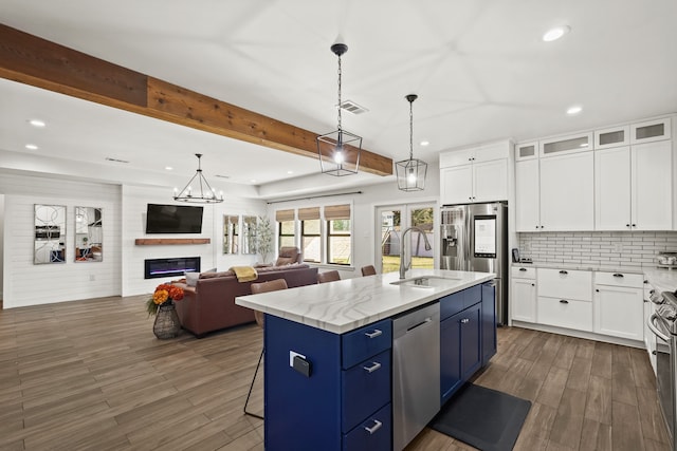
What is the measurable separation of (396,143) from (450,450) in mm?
3972

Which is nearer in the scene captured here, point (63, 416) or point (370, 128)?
point (63, 416)

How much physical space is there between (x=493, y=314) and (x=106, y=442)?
11.0 ft

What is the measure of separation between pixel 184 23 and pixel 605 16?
2.72m

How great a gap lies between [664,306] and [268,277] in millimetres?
4331

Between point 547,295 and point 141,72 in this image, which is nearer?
point 141,72

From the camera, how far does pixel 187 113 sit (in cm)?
312

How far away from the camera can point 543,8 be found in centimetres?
197

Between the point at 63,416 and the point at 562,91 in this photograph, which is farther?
the point at 562,91

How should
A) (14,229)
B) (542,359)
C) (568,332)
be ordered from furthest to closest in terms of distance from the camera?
1. (14,229)
2. (568,332)
3. (542,359)

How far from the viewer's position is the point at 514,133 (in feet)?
14.3

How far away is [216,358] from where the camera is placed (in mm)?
3482

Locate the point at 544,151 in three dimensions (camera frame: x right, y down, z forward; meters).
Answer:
(2.88, -1.04, 4.47)

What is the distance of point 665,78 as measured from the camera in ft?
9.25

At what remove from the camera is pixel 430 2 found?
75.9 inches

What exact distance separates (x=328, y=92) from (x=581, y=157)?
3461mm

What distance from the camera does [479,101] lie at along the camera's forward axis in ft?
11.0

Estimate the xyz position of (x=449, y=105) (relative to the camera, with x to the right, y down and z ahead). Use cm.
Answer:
(119, -130, 345)

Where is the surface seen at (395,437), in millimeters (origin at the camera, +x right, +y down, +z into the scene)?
(317, 1192, 1794)

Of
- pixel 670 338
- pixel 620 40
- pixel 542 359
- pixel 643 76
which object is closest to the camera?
pixel 670 338

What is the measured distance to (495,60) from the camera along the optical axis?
256 centimetres

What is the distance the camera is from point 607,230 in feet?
13.2

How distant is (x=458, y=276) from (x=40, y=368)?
432cm
